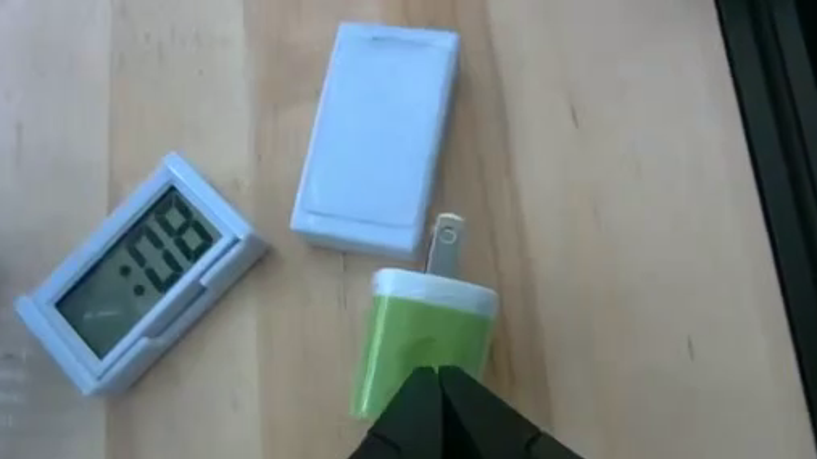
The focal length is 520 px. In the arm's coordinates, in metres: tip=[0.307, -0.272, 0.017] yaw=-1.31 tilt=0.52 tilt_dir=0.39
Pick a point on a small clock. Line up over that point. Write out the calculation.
Small clock: pixel (141, 269)
Where the gripper would land: (438, 384)
Error right in the image ≈ -0.079 m
Error up in the image ≈ 0.031 m
Image right, in the arm's axes = (cos(yaw), sin(yaw)) = (cos(-1.31), sin(-1.31)) = (0.258, -0.966)
Image up, in the arm's axes = (-sin(yaw), cos(yaw)) = (0.966, 0.258)
Move = error right · image right + error up · image up = -0.079 · (0.258, -0.966) + 0.031 · (0.966, 0.258) = (0.010, 0.084) m
New position = tip + move = (0.307, -0.272) + (0.010, 0.084) = (0.317, -0.188) m
Length of the move = √(0.010² + 0.084²) = 0.085 m
Lined up already (within 0.02 m)? 0.085 ≥ 0.02, so no
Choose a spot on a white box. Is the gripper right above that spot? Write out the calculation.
White box: pixel (374, 137)
Where the gripper would land: (438, 384)
Error right in the image ≈ -0.014 m
Error up in the image ≈ 0.063 m
Image right, in the arm's axes = (cos(yaw), sin(yaw)) = (cos(-1.31), sin(-1.31)) = (0.258, -0.966)
Image up, in the arm's axes = (-sin(yaw), cos(yaw)) = (0.966, 0.258)
Move = error right · image right + error up · image up = -0.014 · (0.258, -0.966) + 0.063 · (0.966, 0.258) = (0.057, 0.030) m
New position = tip + move = (0.307, -0.272) + (0.057, 0.030) = (0.364, -0.242) m
Length of the move = √(0.057² + 0.030²) = 0.064 m
Lined up (within 0.02 m)? 0.064 ≥ 0.02, so no
